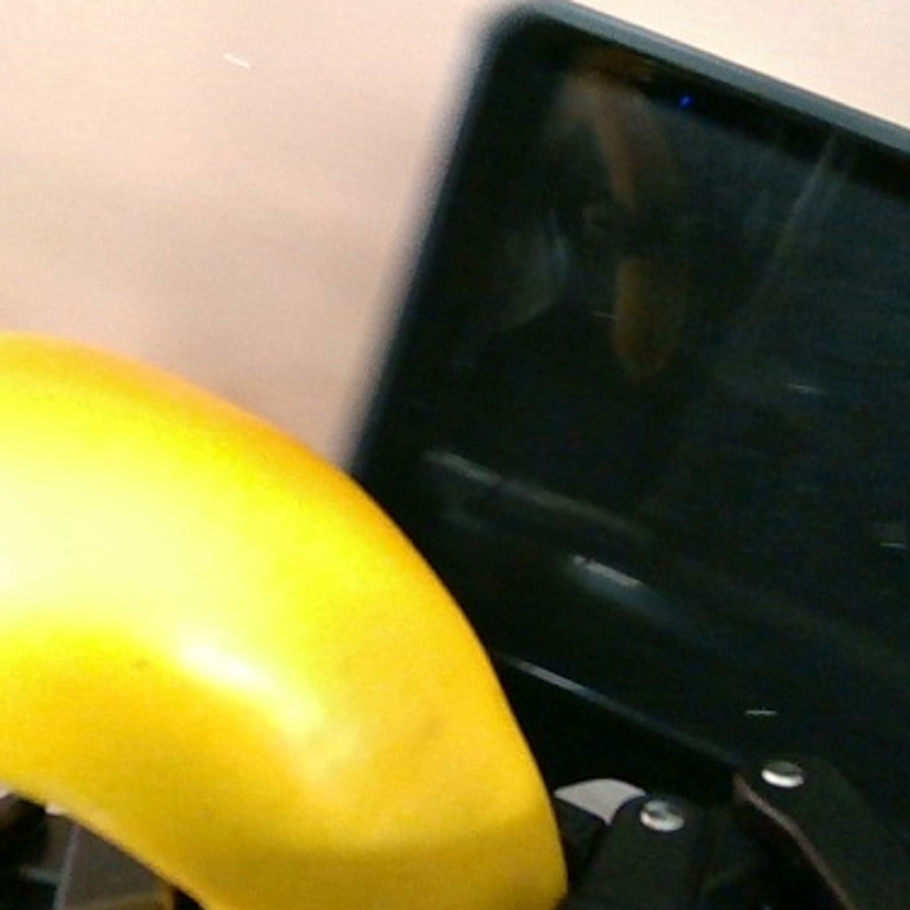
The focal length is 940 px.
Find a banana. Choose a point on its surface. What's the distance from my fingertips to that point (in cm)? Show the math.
Where the fingertips would meet: pixel (390, 730), depth ~ 16.4 cm
Banana: pixel (30, 556), depth ~ 7.0 cm
Ahead = object depth - fingertip depth = 7.0 - 16.4 = -9.4 cm
Right of the fingertips ~ -2.1 cm
Down from the fingertips ~ -4.8 cm
Straight-line distance = sqrt(ahead**2 + right**2 + down**2) = sqrt((-9.4)**2 + (-2.1)**2 + (-4.8)**2) = 10.8 cm
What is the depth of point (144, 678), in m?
0.071
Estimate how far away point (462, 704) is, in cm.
8.6
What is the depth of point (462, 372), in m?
0.322
